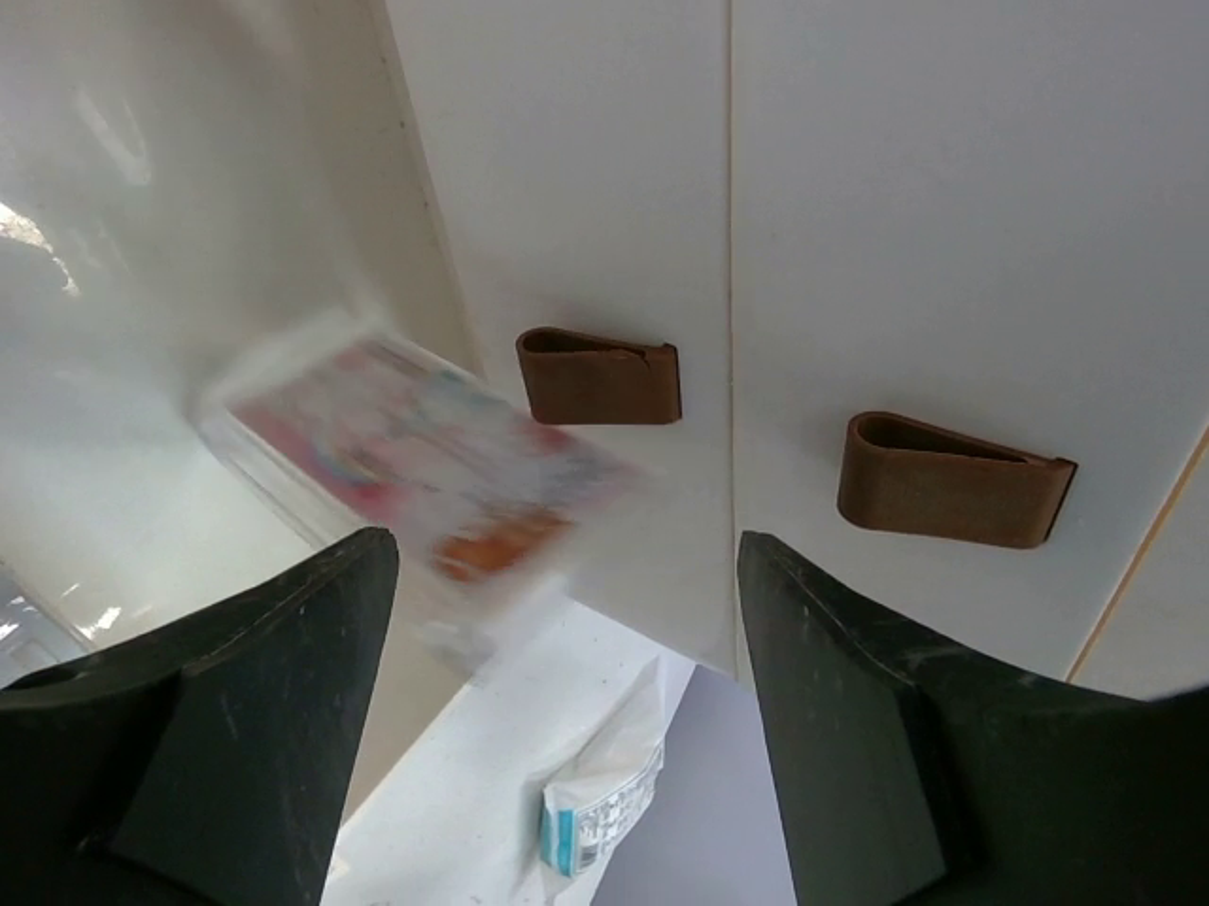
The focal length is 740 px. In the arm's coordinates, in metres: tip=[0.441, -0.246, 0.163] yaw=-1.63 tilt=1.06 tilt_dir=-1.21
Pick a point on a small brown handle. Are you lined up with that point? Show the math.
Small brown handle: at (913, 480)
Spot straight below the gripper: (169, 393)
Gap right in the picture ≈ 0.029 m
Gap up in the picture ≈ 0.018 m, after correcting for the viewing angle (in raw pixels, the point is below the landing spot)
Picture right, in the arm's axes = (cos(yaw), sin(yaw)) = (cos(-1.63), sin(-1.63)) = (-0.059, -0.998)
Picture up, in the arm's axes = (-sin(yaw), cos(yaw)) = (0.998, -0.059)
Move = gap right · picture right + gap up · picture up = 0.029 · (-0.059, -0.998) + 0.018 · (0.998, -0.059) = (0.016, -0.030) m
New position = tip + move = (0.441, -0.246) + (0.016, -0.030) = (0.457, -0.276) m
Distance to move = √(0.016² + (-0.030)²) = 0.034 m
Lined up (within 0.02 m)? 0.034 ≥ 0.02, so no
